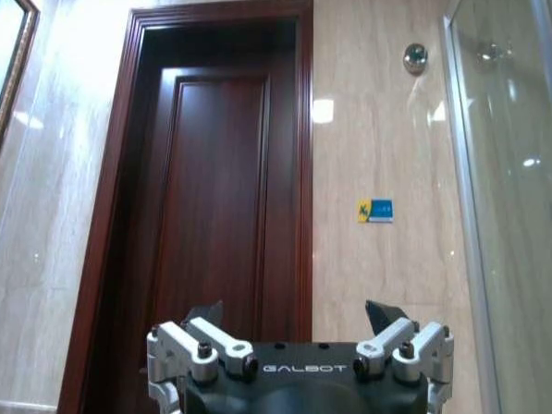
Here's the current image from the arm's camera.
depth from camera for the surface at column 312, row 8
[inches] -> Around 49 inches.
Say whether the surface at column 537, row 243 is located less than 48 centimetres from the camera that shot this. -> no
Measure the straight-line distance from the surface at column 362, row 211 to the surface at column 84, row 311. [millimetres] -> They're about 982 millimetres apart.
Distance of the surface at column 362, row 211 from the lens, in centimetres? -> 102 centimetres from the camera.
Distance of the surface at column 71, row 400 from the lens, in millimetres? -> Estimated at 947 millimetres.
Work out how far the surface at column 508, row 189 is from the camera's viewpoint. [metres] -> 0.80 metres from the camera.
